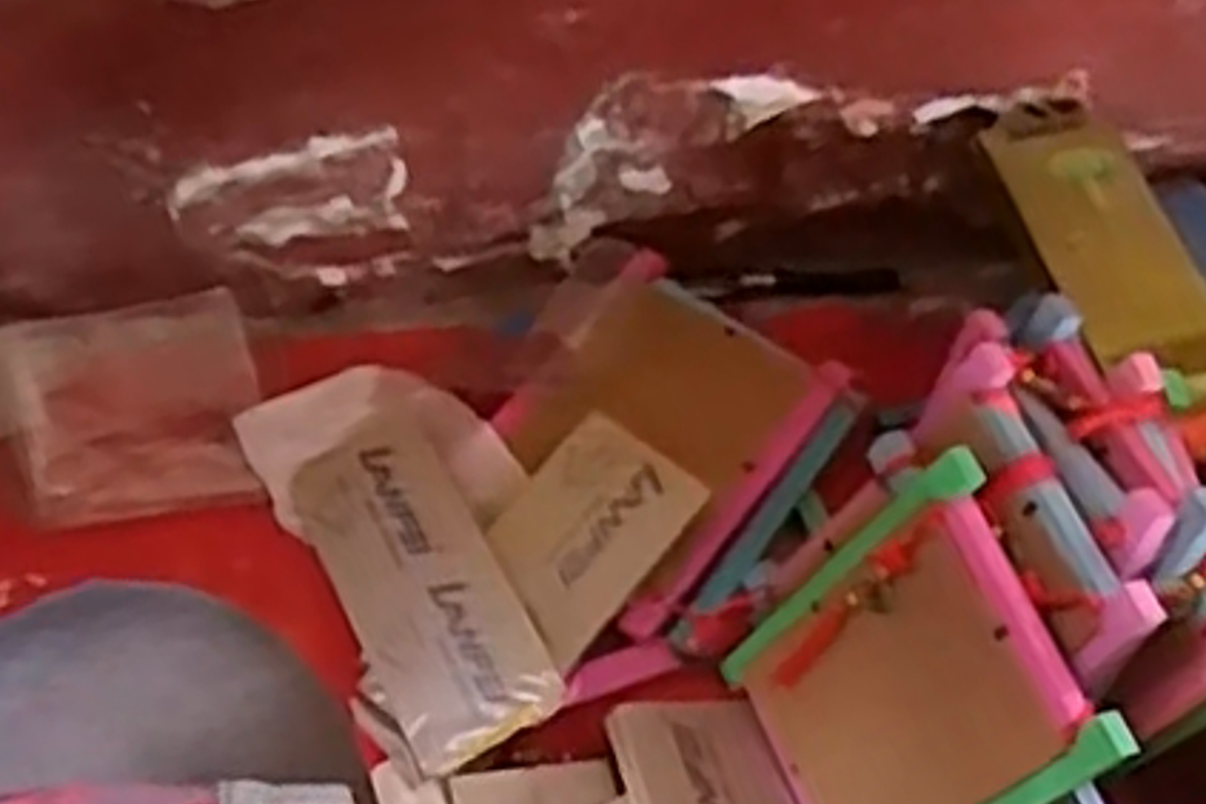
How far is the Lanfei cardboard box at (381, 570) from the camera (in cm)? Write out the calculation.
Endpoints: (334, 375), (506, 741)
Actual size ~ 22.6 cm
Size in the image = sqrt((506 - 334)**2 + (741 - 375)**2) = 404 px
Focal length ~ 1590 px
Distance = focal length * actual size / size in the image = 1590 * 22.6 / 404 = 88.9 cm
